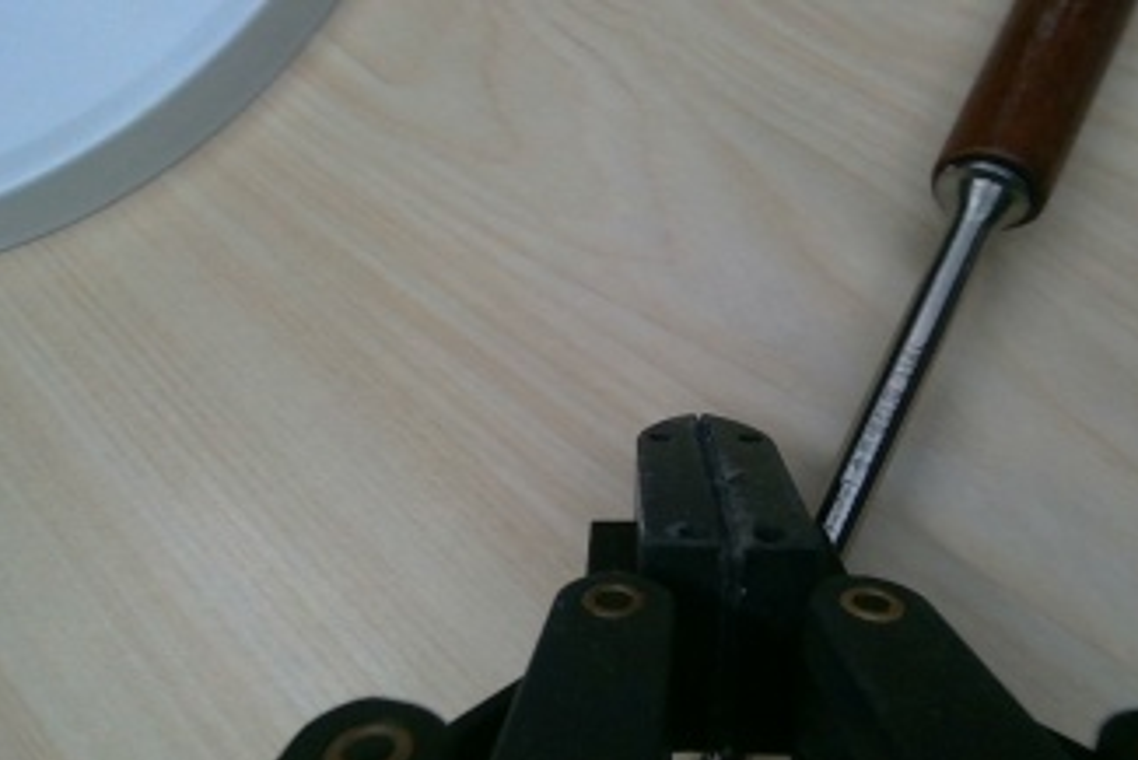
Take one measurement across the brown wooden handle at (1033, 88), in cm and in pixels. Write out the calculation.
True size ≈ 1.7 cm
Edges: (985, 66), (1083, 112)
Apparent size = √((1083 − 985)² + (112 − 66)²) = 108 px
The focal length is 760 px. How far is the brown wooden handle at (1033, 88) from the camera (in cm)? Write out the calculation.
Distance from the camera = focal length × true size / apparent size = 760 × 1.7 / 108 = 12.0 cm
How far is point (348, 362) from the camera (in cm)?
13.9
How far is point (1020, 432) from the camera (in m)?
0.116
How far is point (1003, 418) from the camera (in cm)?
11.7
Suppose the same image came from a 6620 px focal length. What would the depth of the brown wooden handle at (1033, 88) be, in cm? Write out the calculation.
Distance from the camera = focal length × true size / apparent size = 6620 × 1.7 / 108 = 104.2 cm
